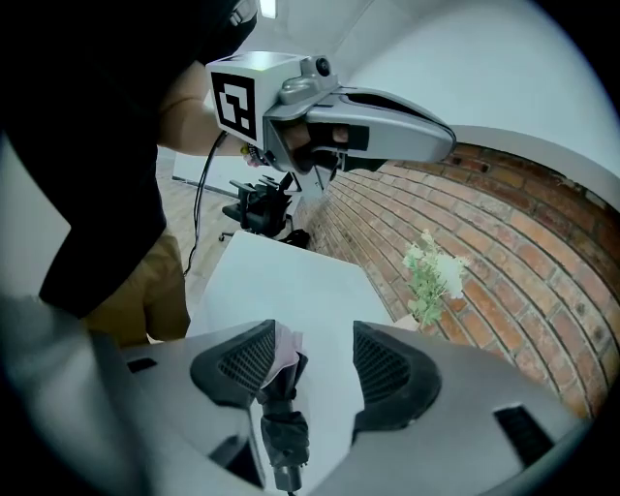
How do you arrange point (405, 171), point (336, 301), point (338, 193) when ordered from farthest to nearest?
point (338, 193) → point (405, 171) → point (336, 301)

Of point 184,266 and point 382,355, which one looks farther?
point 184,266

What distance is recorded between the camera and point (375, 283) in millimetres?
628

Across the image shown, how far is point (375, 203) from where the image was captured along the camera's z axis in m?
0.766

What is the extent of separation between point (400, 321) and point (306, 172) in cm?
44.9

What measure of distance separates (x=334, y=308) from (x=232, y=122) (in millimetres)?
467

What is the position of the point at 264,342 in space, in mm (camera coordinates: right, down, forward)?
(-35, 69, 93)

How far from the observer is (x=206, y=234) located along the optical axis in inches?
55.14

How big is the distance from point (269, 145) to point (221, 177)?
2.689m

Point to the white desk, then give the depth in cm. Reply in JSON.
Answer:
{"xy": [290, 282], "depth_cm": 43.9}

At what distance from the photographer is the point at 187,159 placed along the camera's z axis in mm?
1747

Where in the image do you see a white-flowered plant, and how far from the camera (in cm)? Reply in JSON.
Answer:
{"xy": [431, 271], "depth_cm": 30.9}

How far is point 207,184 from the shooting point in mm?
2081

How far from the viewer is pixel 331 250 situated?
1077 mm

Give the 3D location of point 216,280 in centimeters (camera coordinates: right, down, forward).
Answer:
(-23.8, 8.0, 32.0)

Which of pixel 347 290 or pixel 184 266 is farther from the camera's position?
pixel 184 266

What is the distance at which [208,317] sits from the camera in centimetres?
24.3

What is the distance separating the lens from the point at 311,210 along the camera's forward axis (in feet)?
5.802

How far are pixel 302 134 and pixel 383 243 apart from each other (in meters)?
0.651

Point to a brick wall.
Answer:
(524,223)
